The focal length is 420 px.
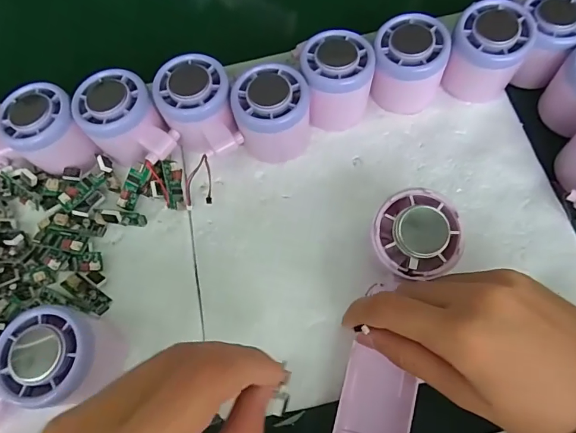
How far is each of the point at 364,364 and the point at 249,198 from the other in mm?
146

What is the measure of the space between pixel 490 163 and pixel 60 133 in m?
0.321

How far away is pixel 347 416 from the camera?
0.256m

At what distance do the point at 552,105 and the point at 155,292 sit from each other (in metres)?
0.338

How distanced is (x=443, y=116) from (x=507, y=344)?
0.210 meters

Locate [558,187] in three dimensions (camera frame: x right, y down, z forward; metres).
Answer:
(0.201, -0.021, 0.309)

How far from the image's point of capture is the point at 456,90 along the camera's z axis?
0.342m

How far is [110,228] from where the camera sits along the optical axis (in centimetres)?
31.9

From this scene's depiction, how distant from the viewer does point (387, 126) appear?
0.341m

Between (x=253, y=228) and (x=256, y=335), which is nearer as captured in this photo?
(x=256, y=335)

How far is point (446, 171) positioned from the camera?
0.319 m

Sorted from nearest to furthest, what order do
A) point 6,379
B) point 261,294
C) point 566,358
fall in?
point 566,358 → point 6,379 → point 261,294

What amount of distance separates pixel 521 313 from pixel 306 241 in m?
0.151

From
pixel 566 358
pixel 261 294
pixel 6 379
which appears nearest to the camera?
pixel 566 358

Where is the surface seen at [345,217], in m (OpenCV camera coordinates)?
(0.043, 0.001, 0.309)

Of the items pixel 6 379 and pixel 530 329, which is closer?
pixel 530 329

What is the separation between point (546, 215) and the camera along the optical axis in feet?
0.988

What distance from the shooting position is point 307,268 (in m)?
0.299

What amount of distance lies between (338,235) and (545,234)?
0.480 feet

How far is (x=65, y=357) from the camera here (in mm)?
233

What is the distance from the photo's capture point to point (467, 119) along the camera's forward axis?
0.336 metres

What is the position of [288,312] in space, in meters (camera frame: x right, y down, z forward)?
(0.000, 0.066, 0.287)
